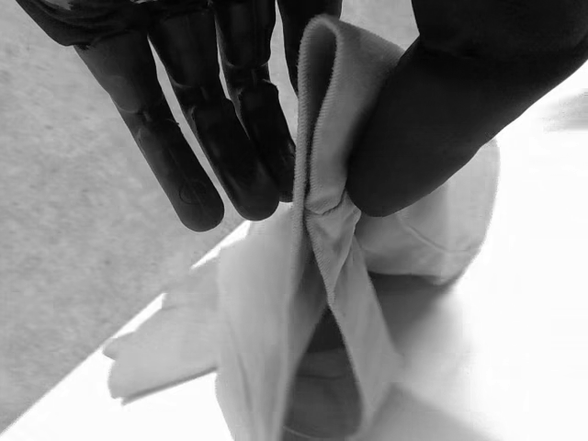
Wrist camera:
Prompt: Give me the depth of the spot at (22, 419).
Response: About 53.2cm

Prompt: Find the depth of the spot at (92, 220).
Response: About 58.6cm

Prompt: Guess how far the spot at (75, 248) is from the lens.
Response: About 57.6cm

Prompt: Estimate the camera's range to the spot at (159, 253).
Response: About 64.0cm

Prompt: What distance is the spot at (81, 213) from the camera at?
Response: About 57.8cm

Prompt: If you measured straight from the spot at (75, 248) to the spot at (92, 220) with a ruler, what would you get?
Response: About 5.2cm

